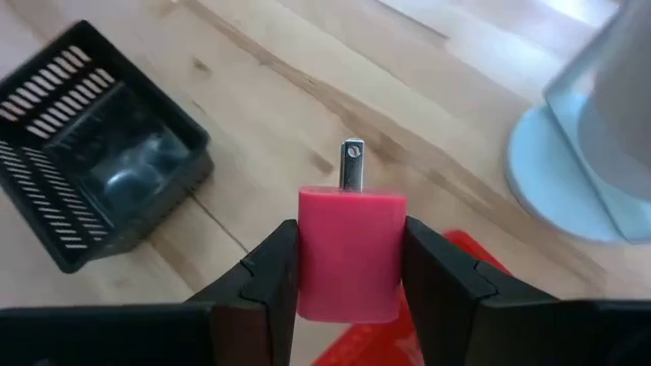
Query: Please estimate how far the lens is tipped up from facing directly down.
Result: 19 degrees
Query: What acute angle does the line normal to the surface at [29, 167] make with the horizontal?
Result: 11 degrees
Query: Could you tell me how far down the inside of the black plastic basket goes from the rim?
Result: 2.0 in
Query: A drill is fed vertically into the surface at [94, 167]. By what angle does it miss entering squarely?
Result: 2 degrees
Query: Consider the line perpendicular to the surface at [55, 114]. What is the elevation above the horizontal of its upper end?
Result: 11 degrees
